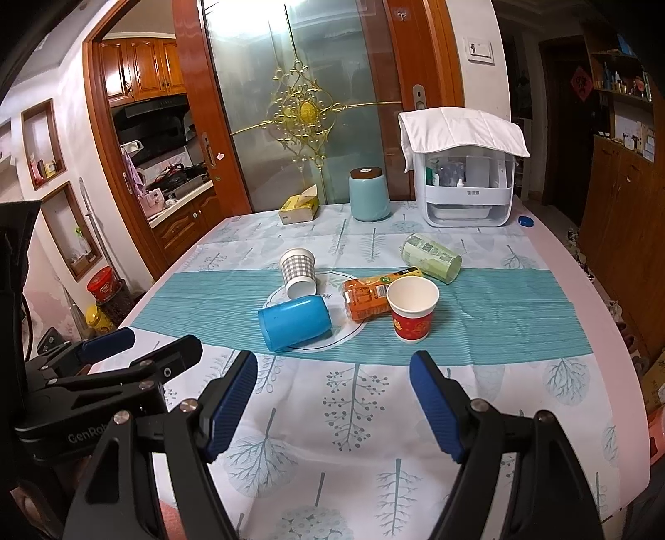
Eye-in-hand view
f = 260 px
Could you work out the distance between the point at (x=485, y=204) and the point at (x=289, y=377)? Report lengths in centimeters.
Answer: about 56.1 cm
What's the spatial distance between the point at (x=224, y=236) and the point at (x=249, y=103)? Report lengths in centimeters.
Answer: about 47.8 cm
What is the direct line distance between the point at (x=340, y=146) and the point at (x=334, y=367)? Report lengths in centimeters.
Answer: about 68.9 cm
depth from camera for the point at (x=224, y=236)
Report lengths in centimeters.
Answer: about 78.1 cm
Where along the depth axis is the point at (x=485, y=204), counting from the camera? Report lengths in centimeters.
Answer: about 50.8 cm
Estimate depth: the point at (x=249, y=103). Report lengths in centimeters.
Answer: about 66.4 cm
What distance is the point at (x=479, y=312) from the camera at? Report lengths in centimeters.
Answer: about 36.6 cm
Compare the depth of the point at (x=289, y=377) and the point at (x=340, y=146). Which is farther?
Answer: the point at (x=340, y=146)
